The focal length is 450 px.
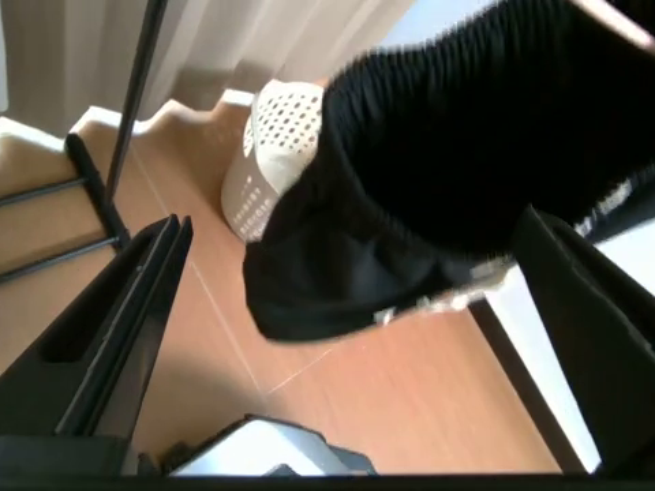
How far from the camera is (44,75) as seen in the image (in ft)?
2.756

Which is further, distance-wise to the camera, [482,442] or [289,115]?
[482,442]

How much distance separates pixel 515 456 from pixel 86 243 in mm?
1392

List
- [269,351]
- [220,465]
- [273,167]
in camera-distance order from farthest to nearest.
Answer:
[273,167]
[269,351]
[220,465]

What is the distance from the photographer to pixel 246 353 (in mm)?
1106

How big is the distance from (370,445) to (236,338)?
466 mm

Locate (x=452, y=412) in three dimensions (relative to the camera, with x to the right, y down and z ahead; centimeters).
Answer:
(38.2, 51.2, 136.5)

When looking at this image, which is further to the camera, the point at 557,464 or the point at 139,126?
the point at 557,464

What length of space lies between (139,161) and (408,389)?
3.240ft

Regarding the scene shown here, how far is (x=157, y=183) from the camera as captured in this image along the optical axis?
45.18 inches

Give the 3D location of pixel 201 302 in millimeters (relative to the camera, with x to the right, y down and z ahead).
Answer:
(-313, 140, 1096)

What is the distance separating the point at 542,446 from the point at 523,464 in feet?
0.369

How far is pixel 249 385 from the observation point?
3.547 feet

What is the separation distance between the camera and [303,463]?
829 mm

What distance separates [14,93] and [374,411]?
3.747ft

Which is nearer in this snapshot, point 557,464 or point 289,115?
point 289,115

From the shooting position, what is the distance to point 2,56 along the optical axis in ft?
2.107

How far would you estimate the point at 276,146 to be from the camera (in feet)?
4.227

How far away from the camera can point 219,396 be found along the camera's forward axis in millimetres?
1035

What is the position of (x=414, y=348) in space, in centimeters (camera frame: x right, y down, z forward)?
(26.8, 31.8, 138.2)

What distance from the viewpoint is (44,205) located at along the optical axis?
0.982 m

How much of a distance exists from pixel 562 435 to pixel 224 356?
3.750 feet

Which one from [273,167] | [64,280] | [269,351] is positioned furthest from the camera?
[273,167]
